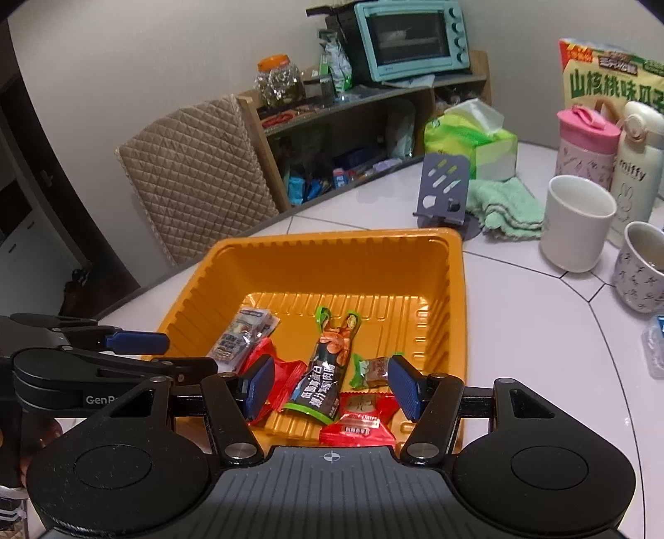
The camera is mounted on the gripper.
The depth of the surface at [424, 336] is 0.275 m.
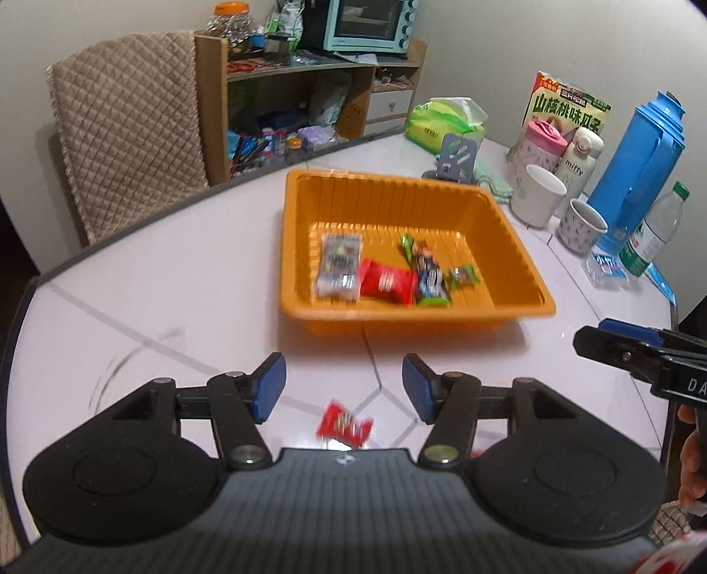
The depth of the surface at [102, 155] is 0.690 m.
